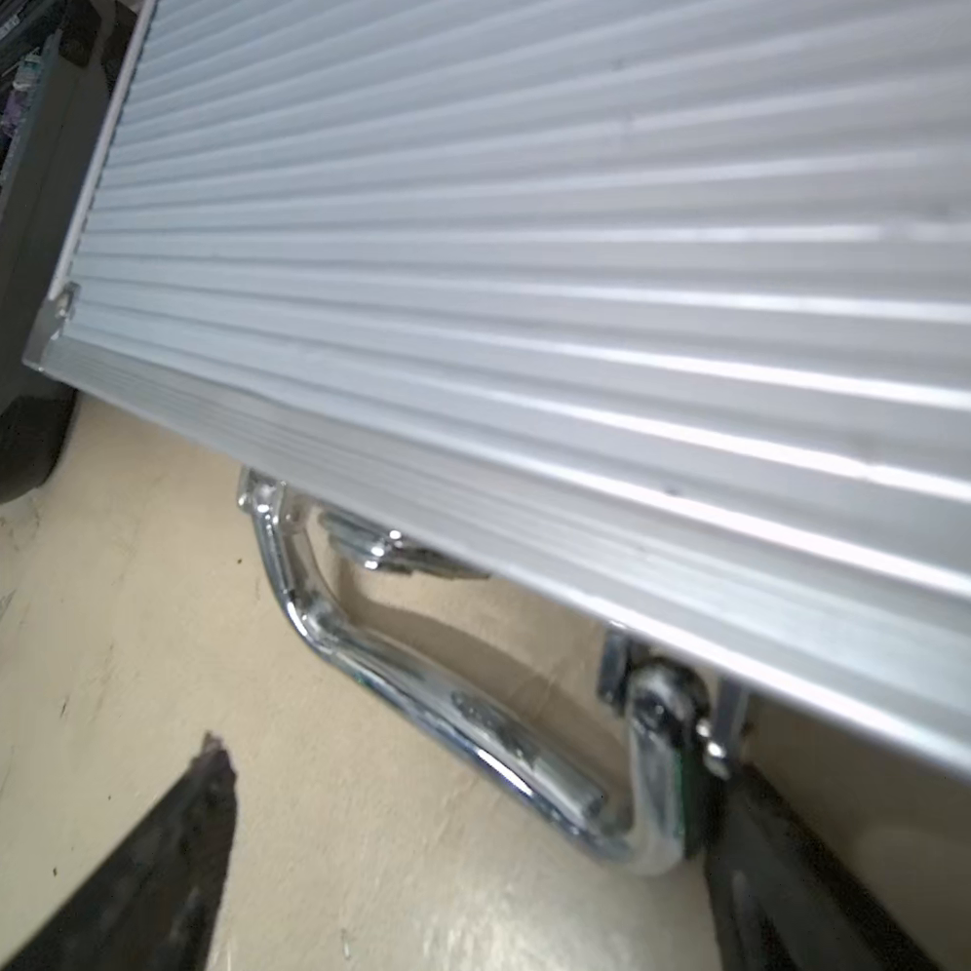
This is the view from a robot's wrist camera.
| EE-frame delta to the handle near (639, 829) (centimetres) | right by 2.5, then down by 0.7, then forward by 0.0 |
